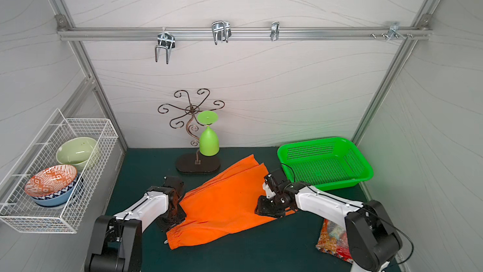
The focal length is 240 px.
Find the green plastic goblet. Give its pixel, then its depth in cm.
(209, 145), 94.0 cm
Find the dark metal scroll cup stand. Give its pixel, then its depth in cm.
(198, 163), 115.0 cm
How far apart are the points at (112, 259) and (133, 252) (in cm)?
4.3
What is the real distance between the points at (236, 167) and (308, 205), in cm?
53.2
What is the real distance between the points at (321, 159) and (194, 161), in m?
0.627
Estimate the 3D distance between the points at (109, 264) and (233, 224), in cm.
52.8
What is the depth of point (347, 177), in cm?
111.4
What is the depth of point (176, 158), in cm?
116.8
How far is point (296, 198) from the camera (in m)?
0.674
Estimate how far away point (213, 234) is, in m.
0.906
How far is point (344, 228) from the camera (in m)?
0.518
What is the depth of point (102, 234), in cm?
48.1
